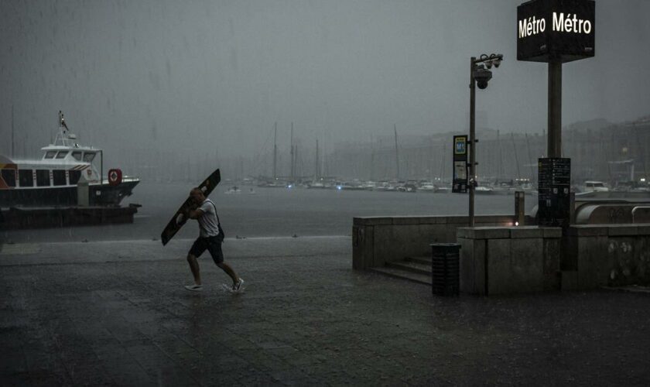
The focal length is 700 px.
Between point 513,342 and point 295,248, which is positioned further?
point 295,248

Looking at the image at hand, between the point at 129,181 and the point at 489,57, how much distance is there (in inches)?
1958

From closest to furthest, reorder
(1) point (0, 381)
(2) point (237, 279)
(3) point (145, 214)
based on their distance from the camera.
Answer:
(1) point (0, 381) < (2) point (237, 279) < (3) point (145, 214)

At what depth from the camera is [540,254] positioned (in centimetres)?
1211

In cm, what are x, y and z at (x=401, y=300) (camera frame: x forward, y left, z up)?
(1116, -122, -170)

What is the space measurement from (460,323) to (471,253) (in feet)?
8.56

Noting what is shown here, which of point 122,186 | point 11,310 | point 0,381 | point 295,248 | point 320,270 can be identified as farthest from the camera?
point 122,186

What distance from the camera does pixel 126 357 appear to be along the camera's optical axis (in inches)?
287

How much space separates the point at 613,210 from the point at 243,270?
8305 mm

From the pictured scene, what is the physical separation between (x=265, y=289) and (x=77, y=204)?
43.3 meters

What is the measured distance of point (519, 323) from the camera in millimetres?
9219

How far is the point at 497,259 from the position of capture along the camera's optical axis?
1173 centimetres

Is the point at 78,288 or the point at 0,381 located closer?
the point at 0,381

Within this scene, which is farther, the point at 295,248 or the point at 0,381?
the point at 295,248

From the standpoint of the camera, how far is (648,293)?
38.5 feet

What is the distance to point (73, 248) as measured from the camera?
2034 cm

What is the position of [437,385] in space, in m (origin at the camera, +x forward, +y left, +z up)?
(6.27, -1.00, -1.71)

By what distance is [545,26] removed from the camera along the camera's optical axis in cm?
1241

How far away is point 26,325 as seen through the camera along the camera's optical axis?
8.99 metres

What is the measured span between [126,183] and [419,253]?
161ft

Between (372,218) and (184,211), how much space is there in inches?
191

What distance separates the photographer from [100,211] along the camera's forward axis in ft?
161

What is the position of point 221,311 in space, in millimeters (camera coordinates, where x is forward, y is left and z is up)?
(10156, 1489, -1701)
